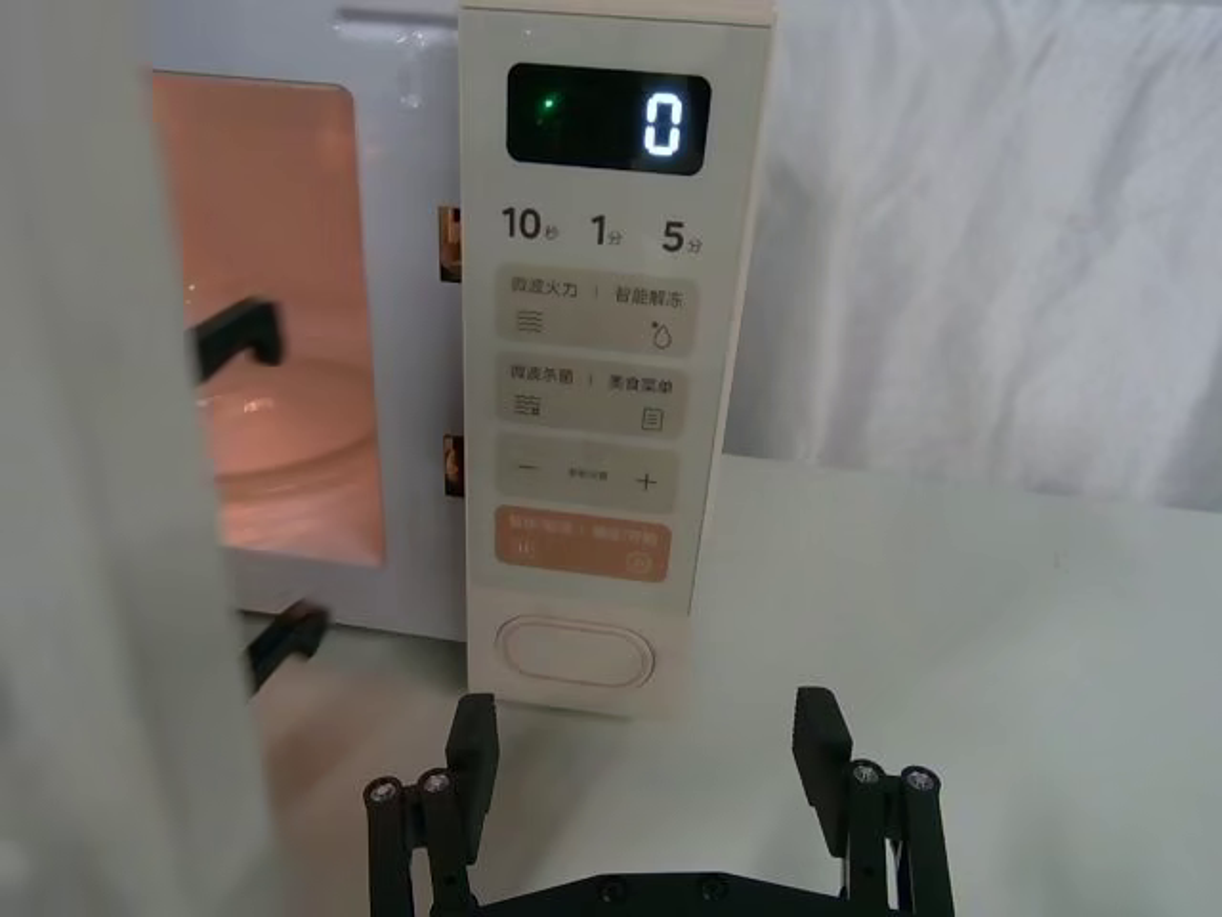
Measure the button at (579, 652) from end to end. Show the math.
Real span ≈ 5.7 cm
Endpoints: (496, 641), (653, 663)
Span in the image = sqrt((653 - 496)^2 + (663 - 641)^2) = 159 px
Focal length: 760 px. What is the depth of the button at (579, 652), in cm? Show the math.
Distance = focal length * real span / span in the image = 760 * 5.7 / 159 = 27.2 cm
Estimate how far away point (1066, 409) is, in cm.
56.2
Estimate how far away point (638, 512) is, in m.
0.24
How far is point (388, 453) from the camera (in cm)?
24.6
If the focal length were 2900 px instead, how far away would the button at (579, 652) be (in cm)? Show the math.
Distance = focal length * real span / span in the image = 2900 * 5.7 / 159 = 104.0 cm
